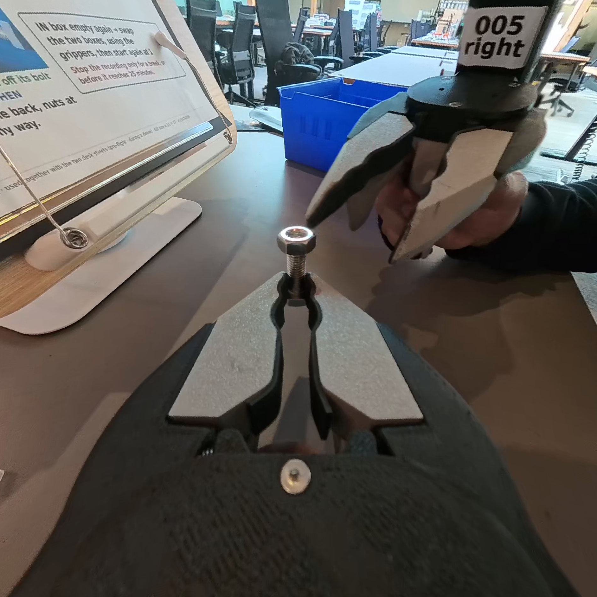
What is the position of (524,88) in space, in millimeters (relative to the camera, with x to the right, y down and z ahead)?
(134, -124, 152)

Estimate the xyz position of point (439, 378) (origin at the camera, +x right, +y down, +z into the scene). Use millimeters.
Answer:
(41, 23, 75)

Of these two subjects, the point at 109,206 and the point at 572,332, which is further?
the point at 572,332

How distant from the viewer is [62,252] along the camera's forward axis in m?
0.132

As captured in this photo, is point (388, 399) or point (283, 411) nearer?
point (388, 399)

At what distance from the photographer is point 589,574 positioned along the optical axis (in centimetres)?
12.7

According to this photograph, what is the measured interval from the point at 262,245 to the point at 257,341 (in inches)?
8.77

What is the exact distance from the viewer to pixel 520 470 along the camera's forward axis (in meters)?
0.156

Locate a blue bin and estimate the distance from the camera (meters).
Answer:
[318, 132], 0.401 meters

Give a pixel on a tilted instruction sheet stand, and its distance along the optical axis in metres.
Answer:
[102, 132], 0.172 metres

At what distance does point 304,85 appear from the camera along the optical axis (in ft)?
1.442

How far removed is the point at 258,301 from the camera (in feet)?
0.352

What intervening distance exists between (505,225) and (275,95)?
205.5 centimetres

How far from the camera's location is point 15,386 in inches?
6.75

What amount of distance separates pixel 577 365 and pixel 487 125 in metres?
0.206

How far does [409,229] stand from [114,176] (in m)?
0.190

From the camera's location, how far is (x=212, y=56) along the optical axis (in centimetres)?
228.4

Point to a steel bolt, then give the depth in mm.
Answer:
(293, 269), 130 mm

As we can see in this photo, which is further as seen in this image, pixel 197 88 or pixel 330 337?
pixel 197 88

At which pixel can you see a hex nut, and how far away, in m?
[297, 241], 0.120 m

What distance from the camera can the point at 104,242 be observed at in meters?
0.159

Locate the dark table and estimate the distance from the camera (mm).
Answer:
[455,340], 220 mm
